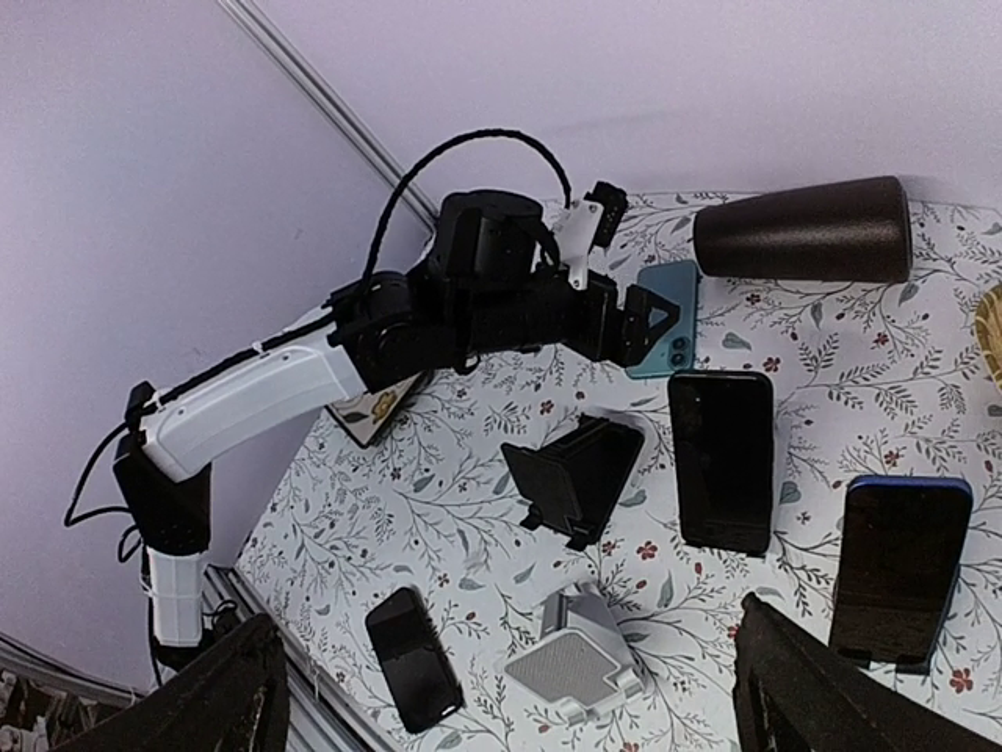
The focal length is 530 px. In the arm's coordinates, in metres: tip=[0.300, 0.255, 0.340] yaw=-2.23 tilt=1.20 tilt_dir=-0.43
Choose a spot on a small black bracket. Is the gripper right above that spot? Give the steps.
Small black bracket: at (572, 478)
Spot straight below the gripper: (747, 691)
Gap right in the image ≈ -0.088 m
Gap up in the image ≈ 0.174 m
Image right, in the arm's axes = (cos(yaw), sin(yaw)) = (cos(-2.23), sin(-2.23)) = (-0.612, -0.790)
Image up, in the arm's axes = (-sin(yaw), cos(yaw)) = (0.790, -0.612)
Move = gap right * image right + gap up * image up = -0.088 * (-0.612, -0.790) + 0.174 * (0.790, -0.612) = (0.191, -0.037) m
Goal = tip + move = (0.300, 0.255) + (0.191, -0.037) = (0.491, 0.218) m
Distance to move = sqrt(0.191^2 + (-0.037)^2) = 0.195 m
Lined up (within 0.02 m)? 0.195 >= 0.02, so no
